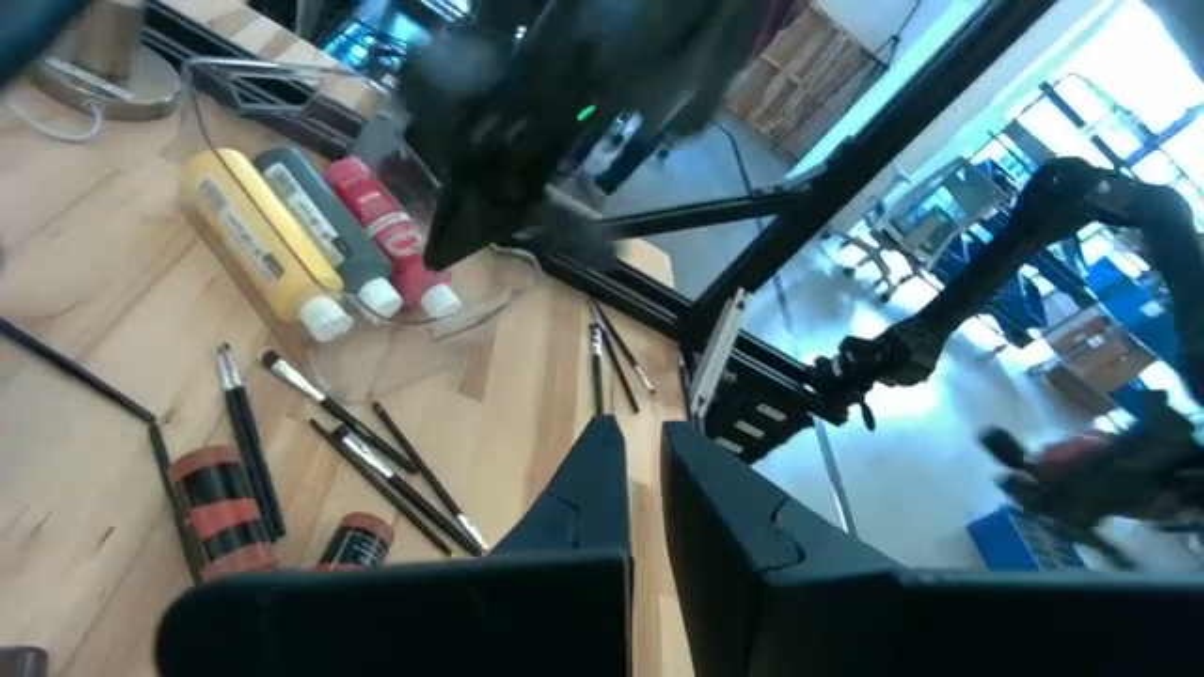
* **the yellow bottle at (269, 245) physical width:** 53 millimetres
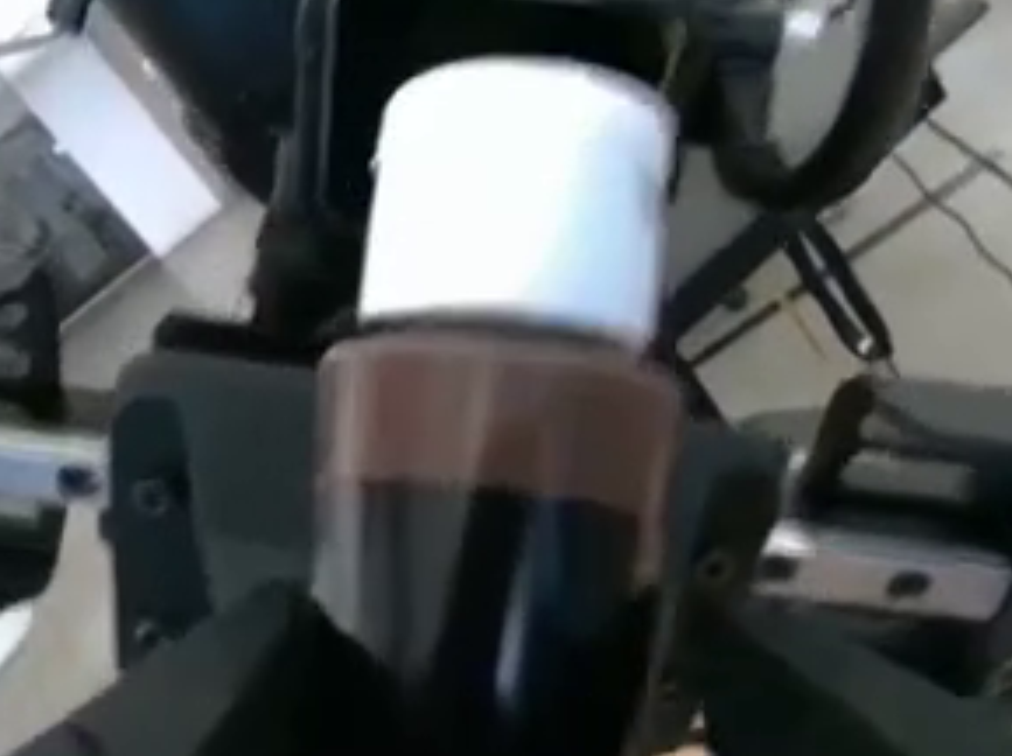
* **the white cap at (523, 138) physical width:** 25 millimetres
